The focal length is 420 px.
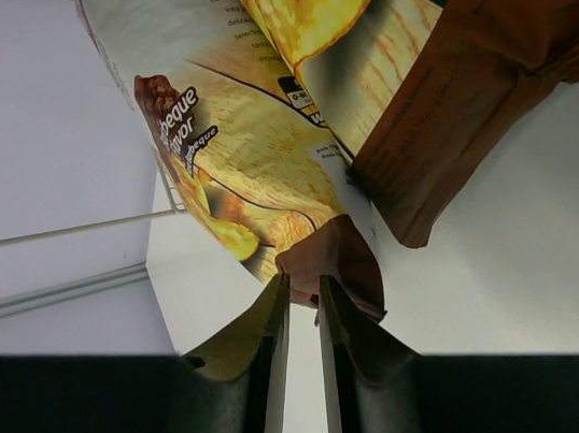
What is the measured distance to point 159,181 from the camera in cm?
66.8

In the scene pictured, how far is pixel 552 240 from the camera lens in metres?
0.154

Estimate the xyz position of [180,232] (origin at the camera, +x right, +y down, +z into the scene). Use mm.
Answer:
(-158, 24, 620)

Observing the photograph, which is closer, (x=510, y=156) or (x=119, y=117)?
(x=510, y=156)

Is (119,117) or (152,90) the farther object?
(119,117)

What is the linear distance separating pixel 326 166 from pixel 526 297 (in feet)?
0.324

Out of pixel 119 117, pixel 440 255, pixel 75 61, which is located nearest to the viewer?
pixel 440 255

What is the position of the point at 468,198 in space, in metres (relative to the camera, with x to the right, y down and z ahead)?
(0.079, -0.008, 0.183)

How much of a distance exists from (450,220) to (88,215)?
672mm

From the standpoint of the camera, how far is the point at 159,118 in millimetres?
184

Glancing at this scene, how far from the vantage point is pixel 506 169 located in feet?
0.543

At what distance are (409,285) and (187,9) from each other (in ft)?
0.560

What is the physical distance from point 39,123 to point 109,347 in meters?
0.507

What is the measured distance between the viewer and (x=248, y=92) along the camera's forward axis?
0.557ft

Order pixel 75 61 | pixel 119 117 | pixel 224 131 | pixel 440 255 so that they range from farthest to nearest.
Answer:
pixel 119 117 → pixel 75 61 → pixel 440 255 → pixel 224 131

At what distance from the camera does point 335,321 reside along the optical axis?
0.100 metres

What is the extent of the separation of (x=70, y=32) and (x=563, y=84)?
0.473 m

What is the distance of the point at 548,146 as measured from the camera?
0.150m

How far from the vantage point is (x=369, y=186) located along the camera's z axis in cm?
16.0

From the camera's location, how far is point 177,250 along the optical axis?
0.655 meters

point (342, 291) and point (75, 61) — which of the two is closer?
point (342, 291)

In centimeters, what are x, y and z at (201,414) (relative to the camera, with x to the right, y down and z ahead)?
(-0.9, 2.1, 4.4)
